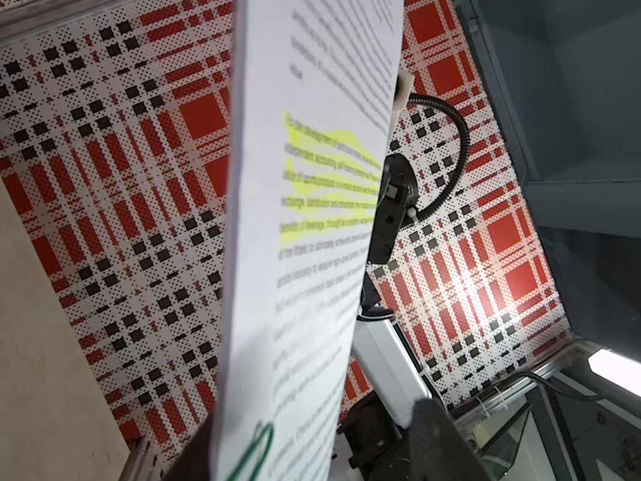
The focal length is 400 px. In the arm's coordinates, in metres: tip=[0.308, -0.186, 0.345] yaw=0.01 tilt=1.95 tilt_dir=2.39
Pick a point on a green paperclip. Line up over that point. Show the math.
Green paperclip: at (240, 479)
Where the gripper would land: (284, 448)
Error right in the image ≈ -0.001 m
Error up in the image ≈ -0.018 m
Image right, in the arm's axes = (cos(yaw), sin(yaw)) = (cos(0.01), sin(0.01)) = (1.000, 0.010)
Image up, in the arm's axes = (-sin(yaw), cos(yaw)) = (-0.010, 1.000)
Move = error right × image right + error up × image up = -0.001 × (1.000, 0.010) + (-0.018) × (-0.010, 1.000) = (-0.001, -0.018) m
Goal = tip + move = (0.308, -0.186) + (-0.001, -0.018) = (0.307, -0.204) m
Length of the move = √((-0.001)² + (-0.018)²) = 0.018 m
Already lined up (within 0.02 m)? 0.018 < 0.02, so yes
